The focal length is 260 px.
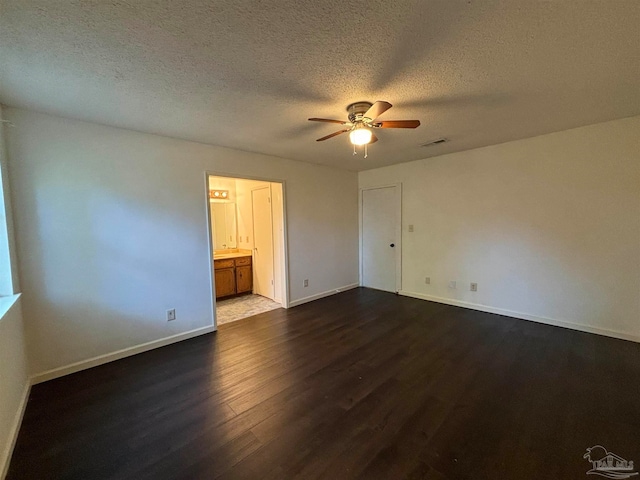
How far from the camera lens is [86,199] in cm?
256

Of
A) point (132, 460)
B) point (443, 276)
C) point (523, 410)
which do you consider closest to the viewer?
point (132, 460)

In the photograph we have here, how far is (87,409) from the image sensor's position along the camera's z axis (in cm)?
203

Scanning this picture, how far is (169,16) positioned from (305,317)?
349 cm

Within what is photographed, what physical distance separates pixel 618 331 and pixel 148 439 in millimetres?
4722

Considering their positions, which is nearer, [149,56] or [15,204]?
[149,56]

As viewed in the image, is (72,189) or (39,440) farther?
(72,189)

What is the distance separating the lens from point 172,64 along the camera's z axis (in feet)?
5.56

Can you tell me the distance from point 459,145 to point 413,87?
2.11 meters

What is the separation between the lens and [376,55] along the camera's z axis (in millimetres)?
1646

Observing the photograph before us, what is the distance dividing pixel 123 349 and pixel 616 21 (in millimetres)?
4616

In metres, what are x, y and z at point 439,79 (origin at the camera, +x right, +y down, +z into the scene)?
(0.89, -1.19, 1.93)

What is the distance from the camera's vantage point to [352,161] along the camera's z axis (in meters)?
4.51

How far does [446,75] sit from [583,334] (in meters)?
3.43

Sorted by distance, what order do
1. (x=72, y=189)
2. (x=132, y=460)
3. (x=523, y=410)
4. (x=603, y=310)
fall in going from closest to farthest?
1. (x=132, y=460)
2. (x=523, y=410)
3. (x=72, y=189)
4. (x=603, y=310)

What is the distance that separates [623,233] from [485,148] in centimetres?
183

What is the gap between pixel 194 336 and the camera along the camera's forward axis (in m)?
3.31

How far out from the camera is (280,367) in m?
2.56

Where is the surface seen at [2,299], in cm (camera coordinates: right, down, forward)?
(-247, 46, 202)

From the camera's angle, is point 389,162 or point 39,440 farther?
point 389,162

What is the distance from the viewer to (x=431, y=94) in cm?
216

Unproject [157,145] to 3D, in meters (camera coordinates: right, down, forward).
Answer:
(-1.86, -1.08, 2.97)

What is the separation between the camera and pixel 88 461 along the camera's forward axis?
1576 mm
